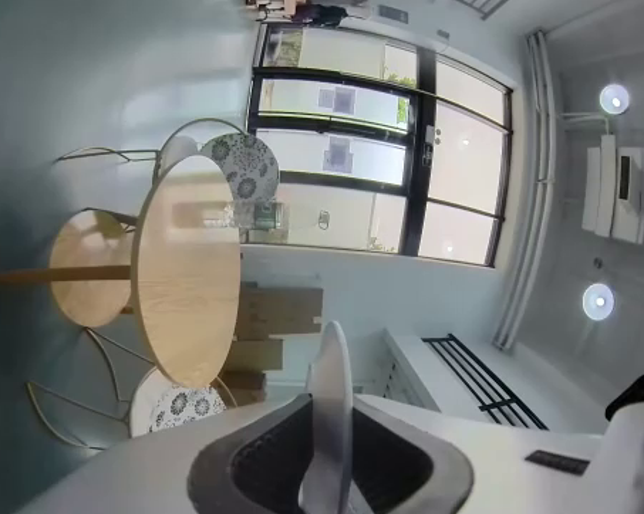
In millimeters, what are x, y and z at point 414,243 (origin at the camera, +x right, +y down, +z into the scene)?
(1403, -231, 3141)

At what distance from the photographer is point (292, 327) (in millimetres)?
2703

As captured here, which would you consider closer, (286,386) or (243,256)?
(243,256)

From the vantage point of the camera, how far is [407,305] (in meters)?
3.007

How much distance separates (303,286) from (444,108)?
355.1cm

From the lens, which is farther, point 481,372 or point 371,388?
point 371,388

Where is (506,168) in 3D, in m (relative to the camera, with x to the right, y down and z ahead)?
(3.236, -1.705, 3.049)

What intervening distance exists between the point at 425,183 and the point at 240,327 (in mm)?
3338

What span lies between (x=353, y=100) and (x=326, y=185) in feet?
4.379

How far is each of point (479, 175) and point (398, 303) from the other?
2.594 m

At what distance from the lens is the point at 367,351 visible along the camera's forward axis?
3.088 meters

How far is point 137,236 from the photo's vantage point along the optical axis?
0.849 ft

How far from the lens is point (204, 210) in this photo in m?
0.482

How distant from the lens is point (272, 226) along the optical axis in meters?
0.644

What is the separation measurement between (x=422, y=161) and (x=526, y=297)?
2.779 metres

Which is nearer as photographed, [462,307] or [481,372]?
[481,372]

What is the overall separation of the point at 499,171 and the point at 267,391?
18.484 ft

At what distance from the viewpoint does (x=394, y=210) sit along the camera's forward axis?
310.9 centimetres

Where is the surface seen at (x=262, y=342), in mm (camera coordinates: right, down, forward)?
(-881, 1235, 2894)

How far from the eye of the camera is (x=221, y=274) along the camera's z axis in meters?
0.605

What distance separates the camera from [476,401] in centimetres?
174.5
